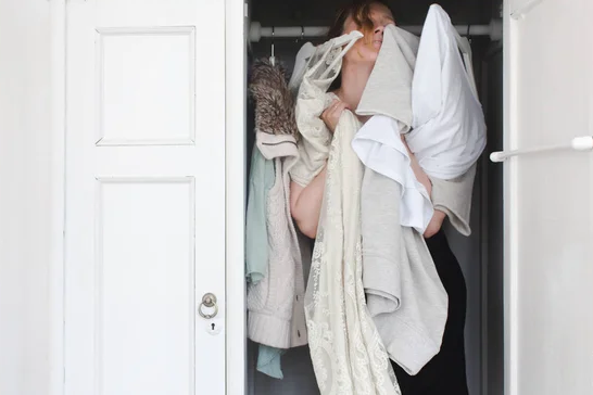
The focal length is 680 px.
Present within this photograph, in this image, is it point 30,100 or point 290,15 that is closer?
point 30,100

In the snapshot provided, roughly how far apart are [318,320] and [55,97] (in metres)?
0.85

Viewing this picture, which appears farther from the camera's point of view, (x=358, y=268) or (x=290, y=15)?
(x=290, y=15)

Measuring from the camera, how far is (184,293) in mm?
1668

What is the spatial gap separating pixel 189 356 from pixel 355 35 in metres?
0.93

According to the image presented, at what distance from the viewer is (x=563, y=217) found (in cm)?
129

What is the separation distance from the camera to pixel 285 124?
5.91 feet

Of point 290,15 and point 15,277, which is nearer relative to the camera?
point 15,277

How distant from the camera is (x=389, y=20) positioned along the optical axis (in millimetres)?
1901

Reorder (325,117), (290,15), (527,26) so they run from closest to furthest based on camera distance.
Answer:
(527,26)
(325,117)
(290,15)

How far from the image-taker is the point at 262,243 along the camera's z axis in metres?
1.79

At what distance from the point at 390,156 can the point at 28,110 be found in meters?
0.90

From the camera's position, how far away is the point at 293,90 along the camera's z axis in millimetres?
1948

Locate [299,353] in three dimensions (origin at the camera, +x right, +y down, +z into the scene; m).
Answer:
(0.01, 0.52, 2.27)

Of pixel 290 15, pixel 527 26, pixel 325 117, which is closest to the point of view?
pixel 527 26

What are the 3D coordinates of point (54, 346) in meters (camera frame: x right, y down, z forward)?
(-0.59, 0.37, 1.66)

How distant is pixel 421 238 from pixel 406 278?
0.42 feet

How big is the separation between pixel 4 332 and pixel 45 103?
0.57 meters

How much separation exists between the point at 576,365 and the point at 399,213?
0.54 meters

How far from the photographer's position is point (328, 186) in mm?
1696

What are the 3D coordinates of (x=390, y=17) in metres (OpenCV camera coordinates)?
(0.27, -0.51, 1.91)

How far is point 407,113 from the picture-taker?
66.2 inches

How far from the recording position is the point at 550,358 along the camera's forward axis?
1361mm
